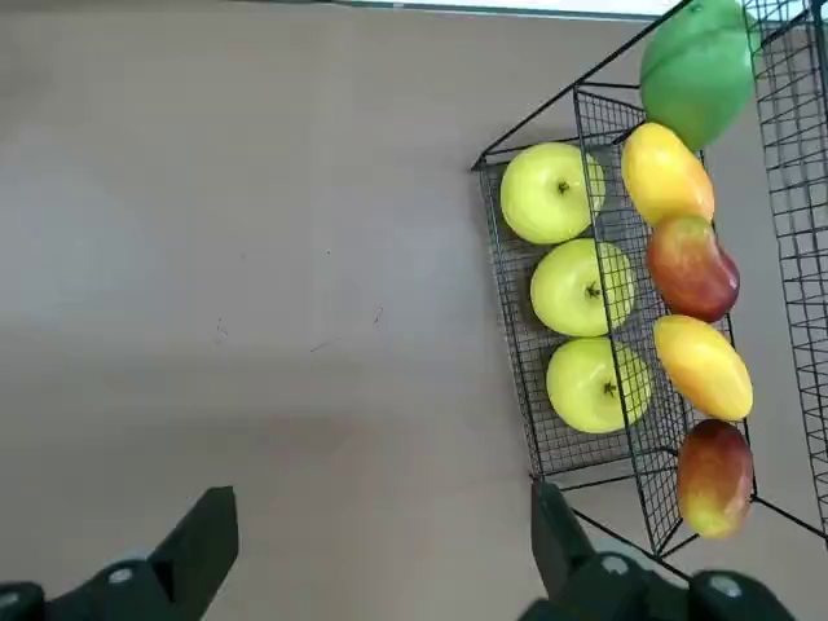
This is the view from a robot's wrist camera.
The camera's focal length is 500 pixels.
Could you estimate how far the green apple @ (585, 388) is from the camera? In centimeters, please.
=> 54.0
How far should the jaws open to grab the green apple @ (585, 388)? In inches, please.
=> 4.4
